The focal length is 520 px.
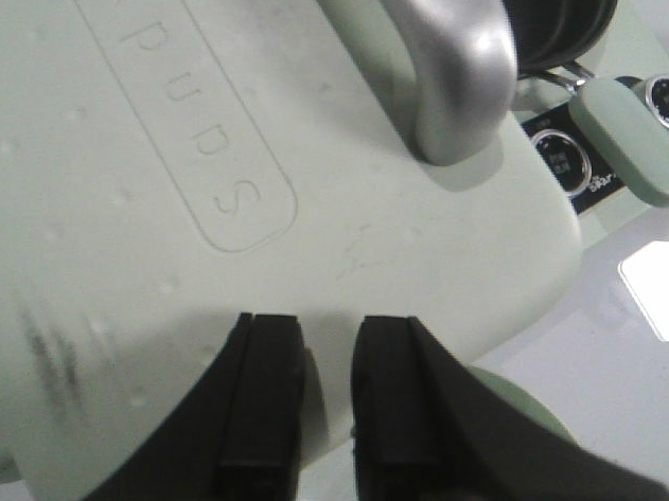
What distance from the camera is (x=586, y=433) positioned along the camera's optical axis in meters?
0.29

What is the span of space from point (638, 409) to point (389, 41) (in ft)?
0.87

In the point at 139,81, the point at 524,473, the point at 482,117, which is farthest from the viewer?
the point at 139,81

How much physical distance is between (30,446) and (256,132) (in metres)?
0.10

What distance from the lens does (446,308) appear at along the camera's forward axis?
0.467ft

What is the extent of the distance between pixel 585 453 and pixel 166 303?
0.337 feet

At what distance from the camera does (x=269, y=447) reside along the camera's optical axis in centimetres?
7.6

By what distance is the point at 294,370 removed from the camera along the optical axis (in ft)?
0.31

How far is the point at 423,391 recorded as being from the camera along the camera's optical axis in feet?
0.30

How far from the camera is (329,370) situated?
138 millimetres

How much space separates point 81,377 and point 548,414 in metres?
0.21

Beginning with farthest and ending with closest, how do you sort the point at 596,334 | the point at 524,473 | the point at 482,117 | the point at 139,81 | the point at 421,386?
the point at 596,334 → the point at 139,81 → the point at 482,117 → the point at 421,386 → the point at 524,473

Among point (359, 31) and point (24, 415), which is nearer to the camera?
point (24, 415)

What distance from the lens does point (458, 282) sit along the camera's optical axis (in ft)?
0.47

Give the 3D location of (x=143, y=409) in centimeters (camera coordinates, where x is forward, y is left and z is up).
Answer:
(13.3, 4.8, -4.0)

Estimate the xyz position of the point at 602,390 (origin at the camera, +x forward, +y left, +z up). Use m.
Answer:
(0.297, -0.150, -0.078)

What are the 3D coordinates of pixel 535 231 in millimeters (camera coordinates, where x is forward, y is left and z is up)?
(148, -57, 5)

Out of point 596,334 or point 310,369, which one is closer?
point 310,369

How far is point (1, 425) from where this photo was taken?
134 millimetres

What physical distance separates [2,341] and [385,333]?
97mm

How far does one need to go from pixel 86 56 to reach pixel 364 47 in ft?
0.26

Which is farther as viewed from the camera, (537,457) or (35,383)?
(35,383)

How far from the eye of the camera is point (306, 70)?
0.491 feet
